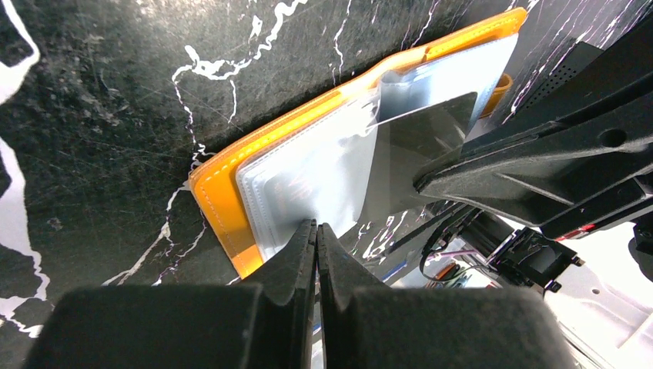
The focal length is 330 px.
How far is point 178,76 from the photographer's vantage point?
0.256 feet

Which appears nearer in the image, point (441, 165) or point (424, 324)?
point (424, 324)

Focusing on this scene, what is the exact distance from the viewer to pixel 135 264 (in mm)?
111

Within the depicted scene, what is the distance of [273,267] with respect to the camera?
0.297 ft

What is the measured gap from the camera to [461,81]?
5.61 inches

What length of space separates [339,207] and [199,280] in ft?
0.230

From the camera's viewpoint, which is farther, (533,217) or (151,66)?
(533,217)

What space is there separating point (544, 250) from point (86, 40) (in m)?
0.524

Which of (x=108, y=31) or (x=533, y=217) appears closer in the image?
(x=108, y=31)

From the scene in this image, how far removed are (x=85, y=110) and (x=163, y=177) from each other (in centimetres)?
2.9

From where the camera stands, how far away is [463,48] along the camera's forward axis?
133 mm

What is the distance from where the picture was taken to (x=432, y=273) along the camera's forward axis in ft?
2.158

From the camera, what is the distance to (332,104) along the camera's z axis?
0.113 metres

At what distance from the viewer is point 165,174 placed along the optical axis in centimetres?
9.5

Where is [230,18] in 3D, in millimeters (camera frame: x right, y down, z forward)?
(-21, -40, 77)

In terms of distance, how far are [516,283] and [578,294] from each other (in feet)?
0.221

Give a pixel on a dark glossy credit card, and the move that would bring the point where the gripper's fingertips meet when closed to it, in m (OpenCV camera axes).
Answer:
(412, 157), offset (0.044, -0.031, 0.002)

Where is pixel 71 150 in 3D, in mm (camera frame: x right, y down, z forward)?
(-55, -8, 73)
